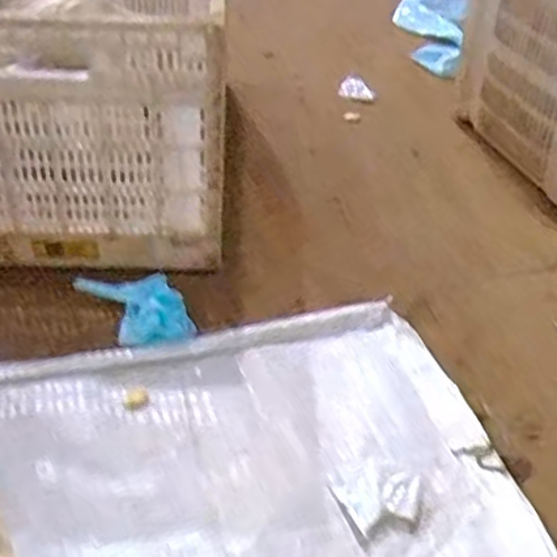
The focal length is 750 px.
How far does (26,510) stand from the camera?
0.634 m

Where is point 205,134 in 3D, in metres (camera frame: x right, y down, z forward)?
(-0.077, -0.152, 0.790)

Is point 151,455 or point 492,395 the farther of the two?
point 492,395

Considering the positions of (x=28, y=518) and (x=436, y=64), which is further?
(x=436, y=64)

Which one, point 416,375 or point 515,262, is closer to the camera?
point 416,375

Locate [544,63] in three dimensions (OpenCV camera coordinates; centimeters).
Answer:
(35.0, -28.3, 99.9)

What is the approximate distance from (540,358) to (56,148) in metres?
0.574

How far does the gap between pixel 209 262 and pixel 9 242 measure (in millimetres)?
234

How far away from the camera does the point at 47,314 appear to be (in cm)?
83.5

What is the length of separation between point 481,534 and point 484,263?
391 mm

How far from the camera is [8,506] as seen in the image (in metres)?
0.634

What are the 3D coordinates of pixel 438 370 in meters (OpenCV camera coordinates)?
(0.168, 0.097, 0.801)

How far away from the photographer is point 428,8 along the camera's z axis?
1676mm

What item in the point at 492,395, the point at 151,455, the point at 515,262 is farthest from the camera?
the point at 515,262

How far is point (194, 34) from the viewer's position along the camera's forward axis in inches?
27.59

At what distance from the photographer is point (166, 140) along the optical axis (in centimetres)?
82.2

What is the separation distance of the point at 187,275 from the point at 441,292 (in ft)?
1.004

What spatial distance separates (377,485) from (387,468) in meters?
0.023

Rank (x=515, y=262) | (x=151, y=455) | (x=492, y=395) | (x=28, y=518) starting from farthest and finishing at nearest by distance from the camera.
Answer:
(x=515, y=262), (x=492, y=395), (x=151, y=455), (x=28, y=518)

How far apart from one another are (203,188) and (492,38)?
22.07 inches

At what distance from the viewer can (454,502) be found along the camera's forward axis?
0.679 meters

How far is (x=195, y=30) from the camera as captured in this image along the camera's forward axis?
710mm

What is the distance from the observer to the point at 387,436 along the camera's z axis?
0.733 m
